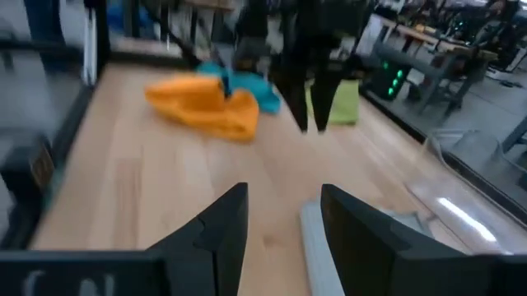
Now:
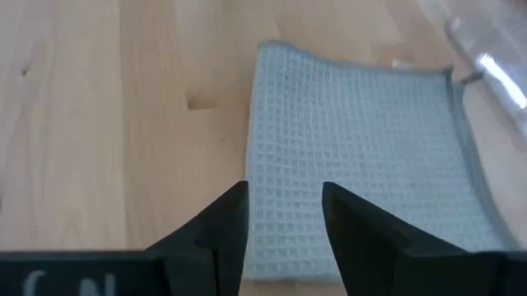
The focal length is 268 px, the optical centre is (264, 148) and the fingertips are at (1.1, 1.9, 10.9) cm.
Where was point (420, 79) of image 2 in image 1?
[400, 218]
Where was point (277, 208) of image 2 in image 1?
out of view
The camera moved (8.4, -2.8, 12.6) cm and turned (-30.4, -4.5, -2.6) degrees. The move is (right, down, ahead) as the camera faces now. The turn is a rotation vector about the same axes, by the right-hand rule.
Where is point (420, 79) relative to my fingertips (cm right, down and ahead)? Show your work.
Same point in image 1: (400, 218)
Lens distortion: small
With the camera's turn undone = (400, 218) rotated by (30.4, 4.5, 2.6) degrees = (428, 79)
Parallax in x = 428 - 420 = 8 px, too small to triangulate
Depth by eye ≈ 24.7 cm
Right of the camera ≈ 14.6 cm
Down from the camera ≈ -6.4 cm
From the fingertips = (right, down, depth) - fingertips = (14.6, -6.4, 24.7) - (1.1, 1.9, 10.9) = (13.5, -8.3, 13.8) cm
Would the fingertips close on that exact spot? no
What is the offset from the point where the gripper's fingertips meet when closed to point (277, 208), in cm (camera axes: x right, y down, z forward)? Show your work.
Same point in image 1: out of view, so can't triangulate
Depth by eye ≈ 18.0 cm
Right of the camera = (x - centre x) · depth / focal length = (277 - 264) · 18.0 / 268 = 0.9 cm
Down from the camera = (y - centre y) · depth / focal length = (208 - 148) · 18.0 / 268 = 4.0 cm
From the fingertips = (right, down, depth) - fingertips = (0.9, 4.0, 18.0) - (1.1, 1.9, 10.9) = (-0.2, 2.1, 7.1) cm
Would the fingertips close on that exact spot? no
